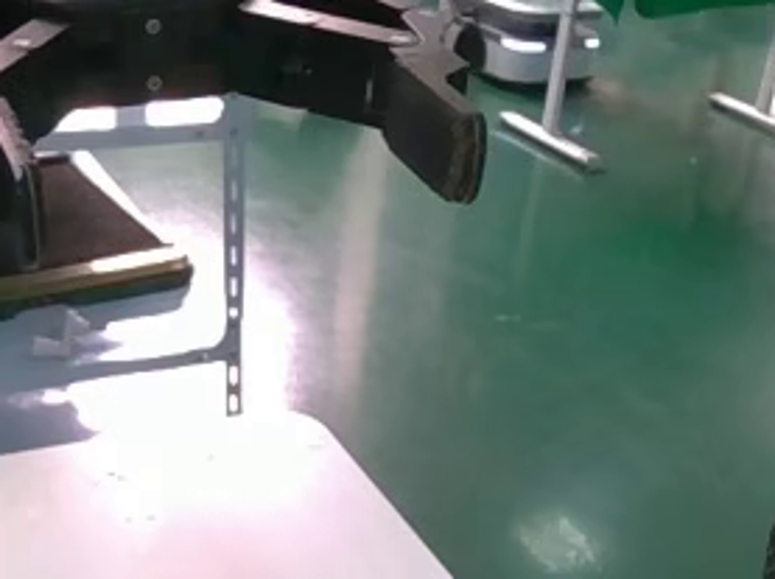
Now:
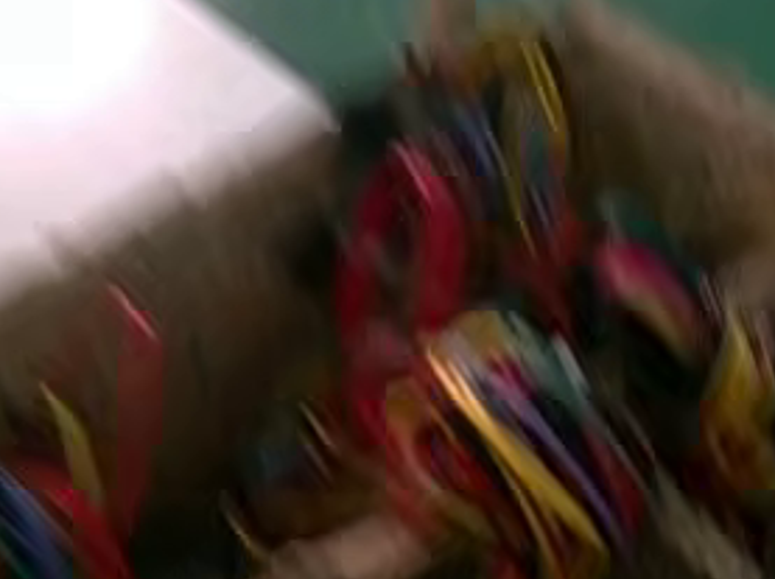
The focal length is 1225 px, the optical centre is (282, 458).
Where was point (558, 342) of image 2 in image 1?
out of view
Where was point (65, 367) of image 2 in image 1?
out of view
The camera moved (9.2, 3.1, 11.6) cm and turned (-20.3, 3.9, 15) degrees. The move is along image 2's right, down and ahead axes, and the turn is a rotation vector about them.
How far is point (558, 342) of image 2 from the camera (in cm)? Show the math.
Match in image 1: out of view, so can't triangulate
Depth by eye ≈ 27.0 cm
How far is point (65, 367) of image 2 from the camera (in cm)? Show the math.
Match in image 1: out of view, so can't triangulate
Depth by eye ≈ 31.3 cm
